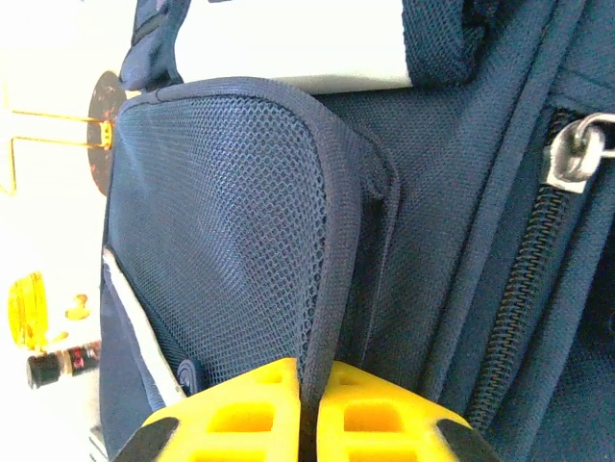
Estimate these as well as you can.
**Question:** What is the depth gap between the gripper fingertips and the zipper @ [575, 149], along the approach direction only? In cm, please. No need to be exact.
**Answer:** 1 centimetre

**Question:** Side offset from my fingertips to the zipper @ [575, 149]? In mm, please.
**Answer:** 55 millimetres to the right

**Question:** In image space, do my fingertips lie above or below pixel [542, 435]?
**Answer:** above

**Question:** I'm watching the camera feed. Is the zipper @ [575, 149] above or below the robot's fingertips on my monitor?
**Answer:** above

